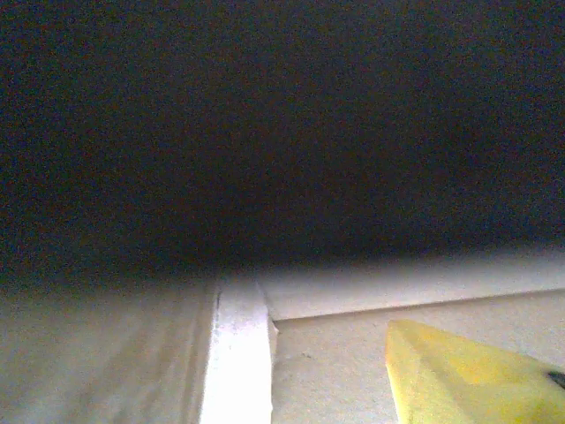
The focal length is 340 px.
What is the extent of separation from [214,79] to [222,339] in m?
0.109

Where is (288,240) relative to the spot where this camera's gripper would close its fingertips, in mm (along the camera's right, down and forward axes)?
(-1, -23, 49)

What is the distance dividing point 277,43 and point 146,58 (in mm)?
45

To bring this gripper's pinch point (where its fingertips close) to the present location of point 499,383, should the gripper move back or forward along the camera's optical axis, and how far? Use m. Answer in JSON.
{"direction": "back", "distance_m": 0.033}

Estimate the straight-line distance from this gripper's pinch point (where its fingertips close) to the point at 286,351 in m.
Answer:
0.077

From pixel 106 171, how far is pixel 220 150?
0.135 ft

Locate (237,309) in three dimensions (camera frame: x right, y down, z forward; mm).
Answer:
(-21, 42, 150)

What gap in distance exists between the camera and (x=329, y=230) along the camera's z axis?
14.4 cm

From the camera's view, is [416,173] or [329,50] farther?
[416,173]

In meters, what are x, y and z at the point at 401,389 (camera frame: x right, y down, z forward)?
(0.027, 0.041, 0.079)

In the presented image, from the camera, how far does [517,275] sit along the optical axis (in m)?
0.174

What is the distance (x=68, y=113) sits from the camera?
0.376ft

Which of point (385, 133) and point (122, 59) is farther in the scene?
point (385, 133)

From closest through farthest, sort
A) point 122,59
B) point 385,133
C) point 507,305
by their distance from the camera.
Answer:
point 122,59 → point 385,133 → point 507,305

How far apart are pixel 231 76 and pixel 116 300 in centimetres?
9.8

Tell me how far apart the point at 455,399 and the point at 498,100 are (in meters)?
0.129

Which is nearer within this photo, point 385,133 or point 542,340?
point 385,133

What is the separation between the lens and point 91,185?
123 mm

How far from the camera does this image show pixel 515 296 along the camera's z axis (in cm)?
18.2

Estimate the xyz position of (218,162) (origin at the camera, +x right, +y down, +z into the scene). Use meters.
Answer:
(-0.025, -0.018, 0.128)

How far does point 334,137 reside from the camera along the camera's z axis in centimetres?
13.3

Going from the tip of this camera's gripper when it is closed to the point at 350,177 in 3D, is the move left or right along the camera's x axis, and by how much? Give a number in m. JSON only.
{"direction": "right", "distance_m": 0.024}

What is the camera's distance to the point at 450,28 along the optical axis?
12.7 centimetres

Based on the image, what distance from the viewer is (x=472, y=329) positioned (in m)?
0.184

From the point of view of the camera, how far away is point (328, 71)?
0.125m

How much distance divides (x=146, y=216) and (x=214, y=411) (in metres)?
0.100

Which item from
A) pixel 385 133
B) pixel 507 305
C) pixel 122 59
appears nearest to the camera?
pixel 122 59
